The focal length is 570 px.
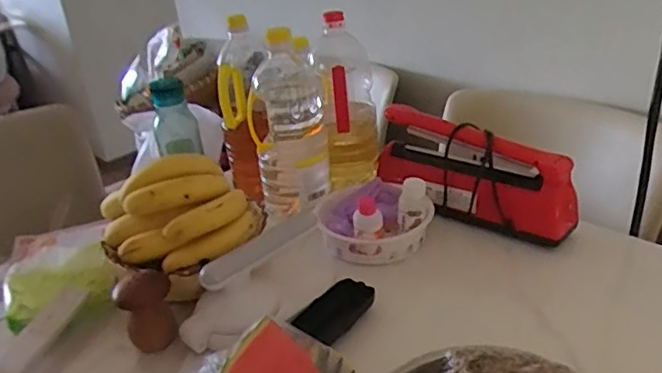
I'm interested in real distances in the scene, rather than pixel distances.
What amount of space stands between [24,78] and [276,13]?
0.750 meters

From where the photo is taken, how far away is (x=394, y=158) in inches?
34.79

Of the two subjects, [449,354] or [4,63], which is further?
[4,63]

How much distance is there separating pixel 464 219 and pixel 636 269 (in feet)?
0.712

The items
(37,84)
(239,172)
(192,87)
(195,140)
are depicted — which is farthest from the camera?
(37,84)

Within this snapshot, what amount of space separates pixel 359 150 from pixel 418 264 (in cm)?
23.9

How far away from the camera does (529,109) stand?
1.014 m

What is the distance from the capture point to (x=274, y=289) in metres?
0.658

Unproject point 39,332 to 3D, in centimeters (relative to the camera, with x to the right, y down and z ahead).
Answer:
(-34.0, 17.0, 65.9)

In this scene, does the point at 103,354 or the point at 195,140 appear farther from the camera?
the point at 195,140

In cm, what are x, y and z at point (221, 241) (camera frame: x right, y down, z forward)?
(-13.0, 6.5, 67.1)

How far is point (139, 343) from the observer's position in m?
0.632

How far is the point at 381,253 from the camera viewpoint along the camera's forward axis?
72.6 cm

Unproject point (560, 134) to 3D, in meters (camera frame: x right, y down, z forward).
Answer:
(0.400, -0.091, 0.998)

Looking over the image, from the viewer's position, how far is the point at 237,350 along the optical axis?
53.5 cm

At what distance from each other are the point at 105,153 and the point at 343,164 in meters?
1.395

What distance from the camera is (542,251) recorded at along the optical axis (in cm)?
73.4

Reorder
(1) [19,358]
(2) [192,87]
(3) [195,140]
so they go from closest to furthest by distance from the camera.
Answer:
1. (1) [19,358]
2. (3) [195,140]
3. (2) [192,87]

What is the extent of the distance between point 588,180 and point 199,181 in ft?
2.197

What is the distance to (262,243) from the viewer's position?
0.673 meters

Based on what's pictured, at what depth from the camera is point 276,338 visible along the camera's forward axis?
55.1cm

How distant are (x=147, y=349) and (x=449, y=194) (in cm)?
43.4

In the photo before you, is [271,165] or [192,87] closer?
[271,165]
